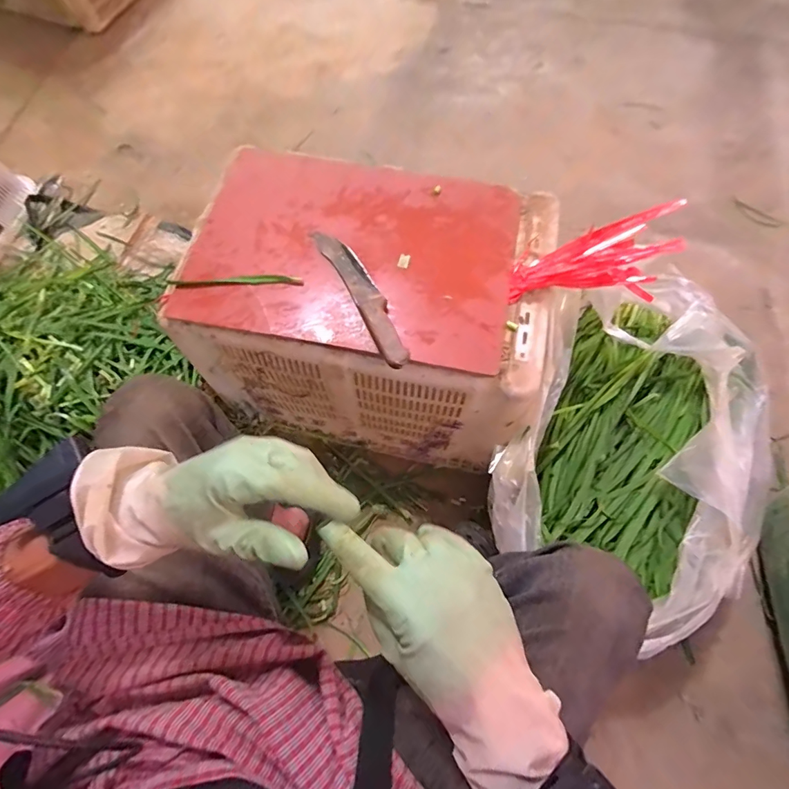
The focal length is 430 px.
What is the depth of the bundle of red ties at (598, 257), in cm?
62.6
